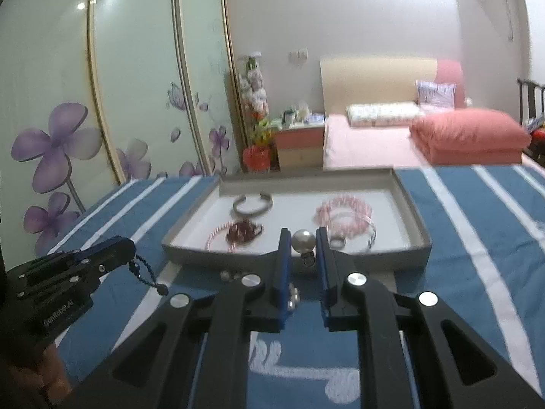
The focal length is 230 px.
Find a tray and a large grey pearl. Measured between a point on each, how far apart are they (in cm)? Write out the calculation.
Tray: pixel (409, 250), depth: about 20.9 cm
Large grey pearl: pixel (303, 241), depth: about 11.8 cm
Gap in the image plane: about 11.3 cm
Depth gap = 20.9 - 11.8 = 9.1 cm
Total distance = sqrt(gap in the image plane^2 + depth gap^2) = sqrt(11.3^2 + 9.1^2) = 14.5 cm
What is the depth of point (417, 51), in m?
1.86
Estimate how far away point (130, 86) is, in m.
0.92
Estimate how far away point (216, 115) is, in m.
1.86
